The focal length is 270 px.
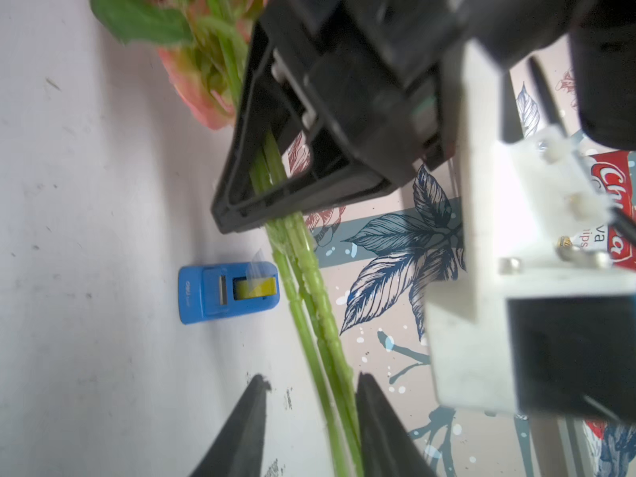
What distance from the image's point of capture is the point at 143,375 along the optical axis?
210mm

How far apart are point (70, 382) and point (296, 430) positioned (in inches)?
13.88

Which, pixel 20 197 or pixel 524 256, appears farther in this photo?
pixel 20 197

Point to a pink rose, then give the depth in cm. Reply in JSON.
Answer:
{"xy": [198, 95], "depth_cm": 13.6}

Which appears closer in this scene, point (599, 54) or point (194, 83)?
point (599, 54)

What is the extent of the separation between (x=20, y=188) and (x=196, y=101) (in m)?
0.121

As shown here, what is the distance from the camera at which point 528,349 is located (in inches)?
2.64

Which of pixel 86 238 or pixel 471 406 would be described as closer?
pixel 471 406

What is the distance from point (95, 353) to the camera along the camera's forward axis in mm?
180

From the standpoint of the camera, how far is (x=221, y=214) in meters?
0.122

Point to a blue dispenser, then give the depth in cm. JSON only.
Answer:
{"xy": [227, 293], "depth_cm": 27.1}

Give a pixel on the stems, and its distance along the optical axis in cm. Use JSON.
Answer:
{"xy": [306, 289], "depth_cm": 11.4}

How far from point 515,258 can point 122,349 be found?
0.805 feet

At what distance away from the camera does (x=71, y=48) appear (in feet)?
0.634

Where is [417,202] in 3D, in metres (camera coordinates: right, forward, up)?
(0.205, 0.553, 0.070)

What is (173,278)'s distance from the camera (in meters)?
0.249

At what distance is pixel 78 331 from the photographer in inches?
6.80

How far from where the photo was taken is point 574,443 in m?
0.429

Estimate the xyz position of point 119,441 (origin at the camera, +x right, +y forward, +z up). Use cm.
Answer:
(-14.0, 18.6, -13.2)

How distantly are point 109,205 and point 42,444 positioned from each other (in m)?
0.143
